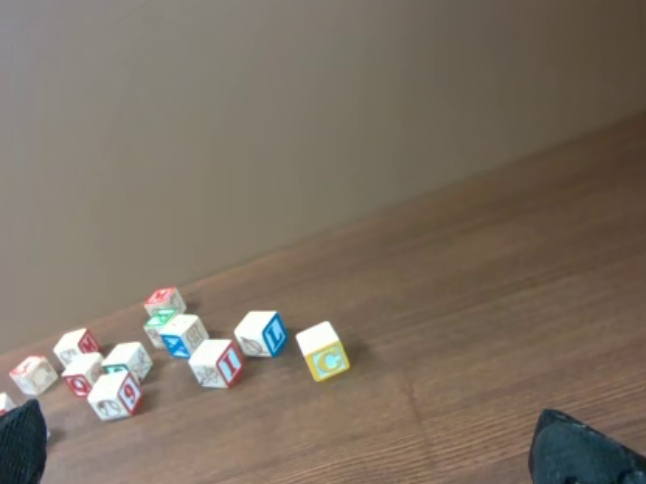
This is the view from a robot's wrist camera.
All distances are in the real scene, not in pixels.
distance point (553, 321) and point (472, 280)
Tell me briefly.
Just about 87 millimeters.
How far back from the lens is point (472, 280)? Tell me briefly.
Roughly 445 millimeters.
Checking: how far is point (409, 455) from my camera right now? Tell me briefly.
306 millimeters from the camera.
Depth reading at point (160, 69)? Tell me briefly.
Approximately 540 millimeters.
From this vantage point, how far off is point (138, 309)? Answer in a sentence.
It's 622 millimeters away.
What's the distance to point (553, 321) from the camera position? Tell me briefly.
369 millimeters or so.
